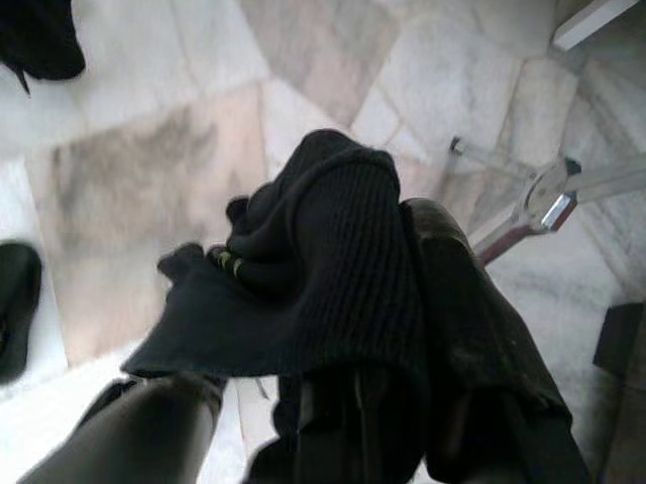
Prompt: Let me know the depth of the surface at x=98, y=88.
Response: 61.2 cm

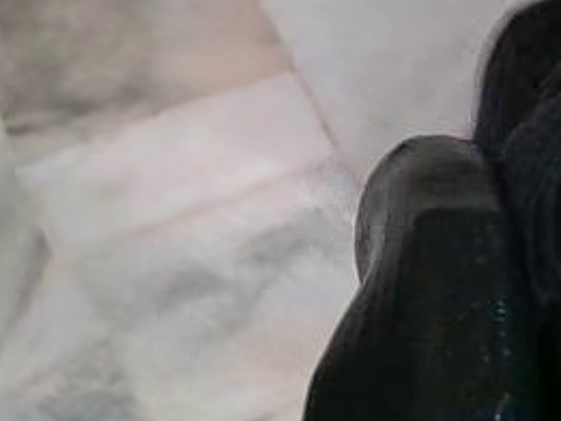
Prompt: Let me know the depth of the surface at x=26, y=44.
Response: 101.7 cm

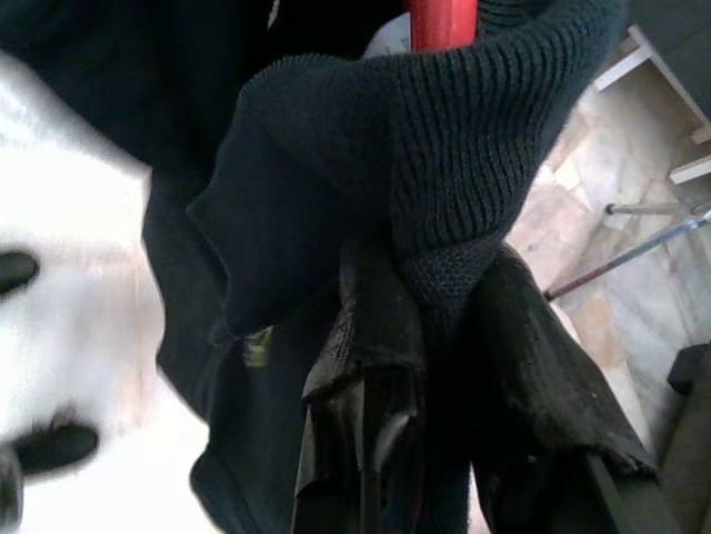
Prompt: Let me know the depth of the surface at x=136, y=393.
Response: 70.5 cm

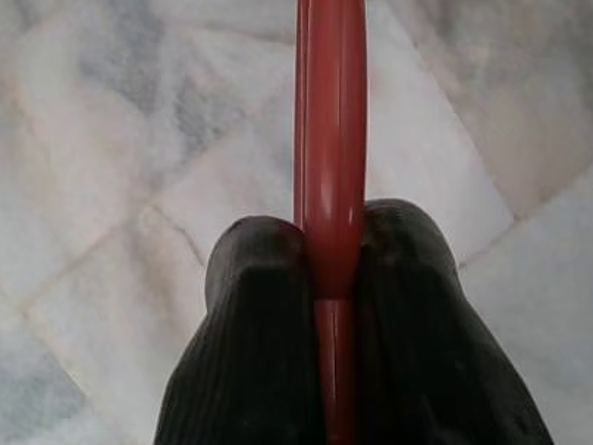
Prompt: Let me know the depth of the surface at x=574, y=53.
Response: 67.6 cm

